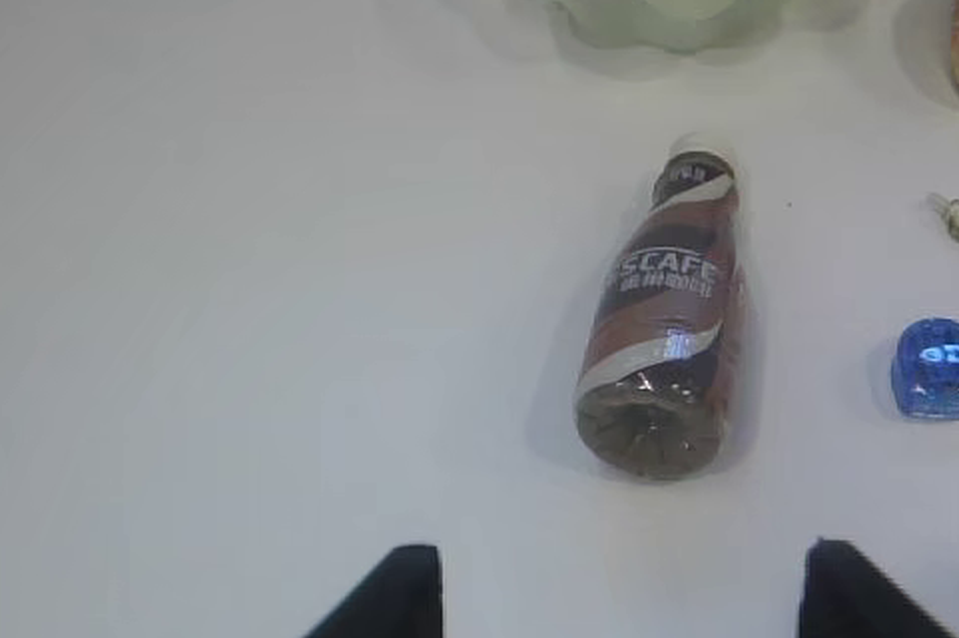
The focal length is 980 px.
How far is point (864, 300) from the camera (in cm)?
42.0
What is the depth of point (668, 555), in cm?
35.5
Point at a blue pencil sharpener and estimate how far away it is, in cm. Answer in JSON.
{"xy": [944, 365], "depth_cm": 37.6}
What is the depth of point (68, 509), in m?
0.38
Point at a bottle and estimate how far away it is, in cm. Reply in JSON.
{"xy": [660, 367], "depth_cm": 33.0}
